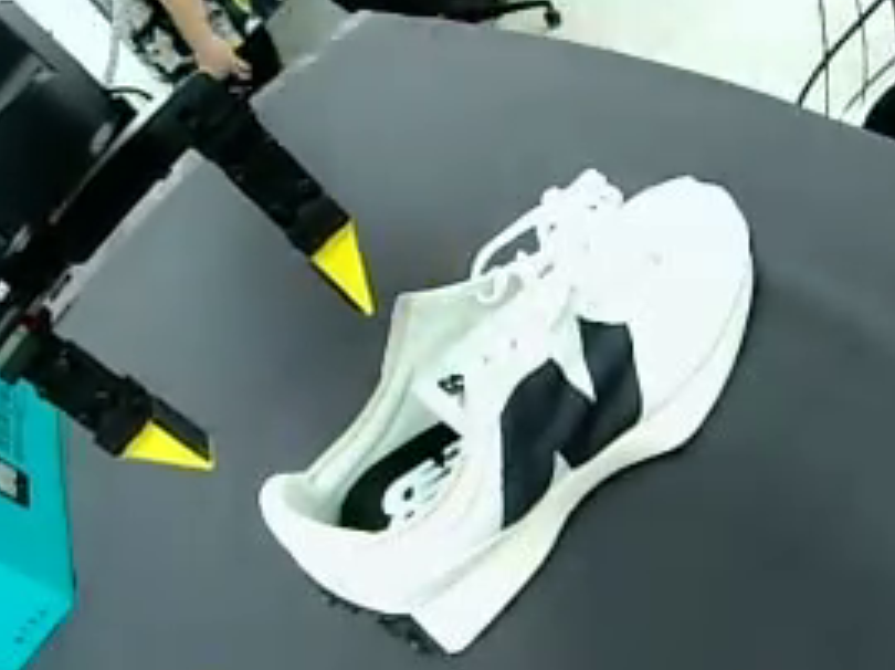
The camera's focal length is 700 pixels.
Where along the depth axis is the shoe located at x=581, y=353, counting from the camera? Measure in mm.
312 mm

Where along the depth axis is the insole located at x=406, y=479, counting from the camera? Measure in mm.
346 mm

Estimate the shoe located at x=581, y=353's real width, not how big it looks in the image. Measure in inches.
4.8 in

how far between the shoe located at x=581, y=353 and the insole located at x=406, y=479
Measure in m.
0.107 m

